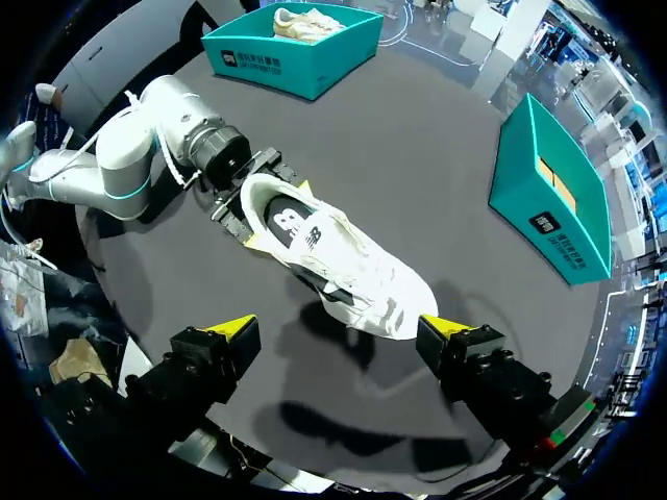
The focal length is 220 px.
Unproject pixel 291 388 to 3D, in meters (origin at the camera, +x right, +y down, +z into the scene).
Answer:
(-0.070, 0.220, 0.270)

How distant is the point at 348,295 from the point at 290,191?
13.4cm

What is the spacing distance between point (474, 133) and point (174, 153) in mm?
586

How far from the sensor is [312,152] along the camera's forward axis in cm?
36.2

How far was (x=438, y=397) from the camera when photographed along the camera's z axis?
0.880 feet

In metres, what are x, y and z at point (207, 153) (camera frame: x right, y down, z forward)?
(-0.142, -0.094, 0.198)

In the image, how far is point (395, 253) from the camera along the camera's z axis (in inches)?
12.77

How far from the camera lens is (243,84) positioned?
413mm

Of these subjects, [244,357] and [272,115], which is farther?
[272,115]

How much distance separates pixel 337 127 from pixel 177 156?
283mm

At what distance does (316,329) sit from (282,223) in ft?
0.509

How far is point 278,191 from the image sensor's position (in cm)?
24.5

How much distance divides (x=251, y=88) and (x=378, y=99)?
302 mm

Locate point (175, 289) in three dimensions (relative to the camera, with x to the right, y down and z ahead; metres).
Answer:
(-0.277, 0.084, 0.295)

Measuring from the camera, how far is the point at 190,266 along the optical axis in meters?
0.306

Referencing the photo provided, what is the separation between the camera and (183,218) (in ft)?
1.068

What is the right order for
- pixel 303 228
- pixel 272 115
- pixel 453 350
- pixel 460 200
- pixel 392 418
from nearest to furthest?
pixel 453 350, pixel 303 228, pixel 392 418, pixel 460 200, pixel 272 115

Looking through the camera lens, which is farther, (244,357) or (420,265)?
(420,265)

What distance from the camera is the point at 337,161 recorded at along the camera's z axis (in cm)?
35.9

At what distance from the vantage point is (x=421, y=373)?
280mm

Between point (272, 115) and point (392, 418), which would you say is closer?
point (392, 418)

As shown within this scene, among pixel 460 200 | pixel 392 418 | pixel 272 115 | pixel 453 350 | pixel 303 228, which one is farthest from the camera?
pixel 272 115

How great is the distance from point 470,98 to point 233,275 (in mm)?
693
